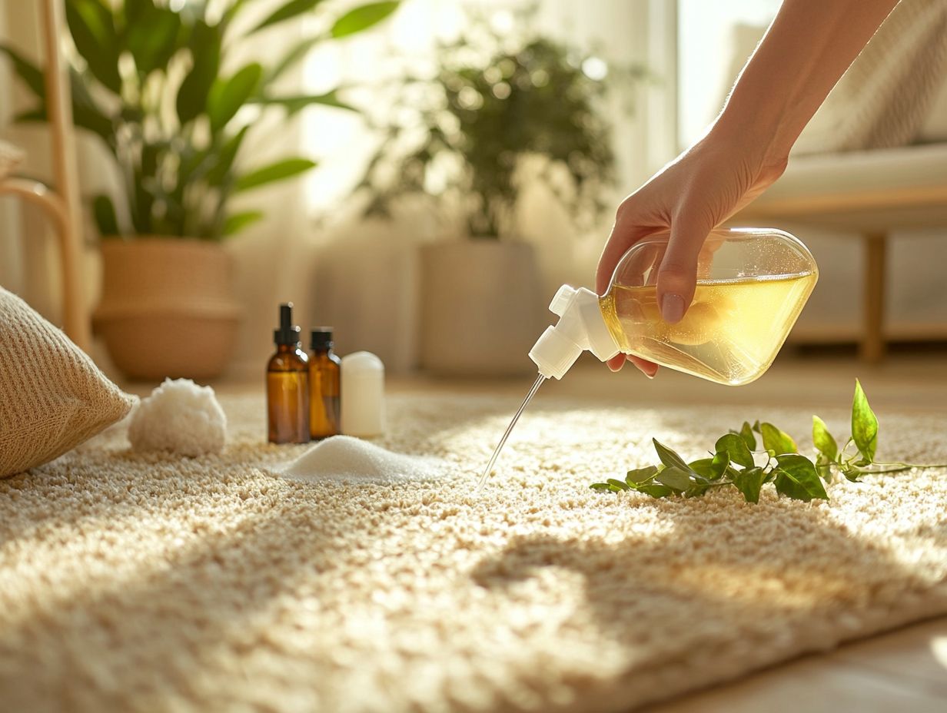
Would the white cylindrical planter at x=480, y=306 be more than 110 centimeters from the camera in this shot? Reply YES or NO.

YES

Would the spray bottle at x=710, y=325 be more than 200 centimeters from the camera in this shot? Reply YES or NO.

NO

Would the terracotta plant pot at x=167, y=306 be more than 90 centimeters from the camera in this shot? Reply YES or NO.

YES

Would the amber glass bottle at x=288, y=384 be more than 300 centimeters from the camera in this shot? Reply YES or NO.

NO

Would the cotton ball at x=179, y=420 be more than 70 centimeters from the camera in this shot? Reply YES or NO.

YES

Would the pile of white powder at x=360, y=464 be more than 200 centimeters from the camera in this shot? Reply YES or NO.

NO

